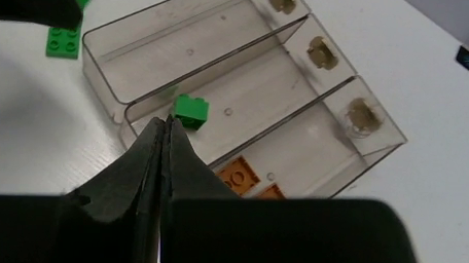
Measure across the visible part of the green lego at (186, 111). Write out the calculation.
True span: about 3.4 cm
Endpoints: (172, 107), (206, 117)
Apparent span = sqrt((206 - 172)^2 + (117 - 107)^2) = 35 px
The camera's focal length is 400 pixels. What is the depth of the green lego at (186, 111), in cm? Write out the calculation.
Depth = focal length * true span / apparent span = 400 * 3.4 / 35 = 38.9 cm
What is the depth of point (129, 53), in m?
0.426
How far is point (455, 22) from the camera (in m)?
0.541
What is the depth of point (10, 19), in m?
0.216
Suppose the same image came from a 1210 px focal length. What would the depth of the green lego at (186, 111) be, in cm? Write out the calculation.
Depth = focal length * true span / apparent span = 1210 * 3.4 / 35 = 117.5 cm
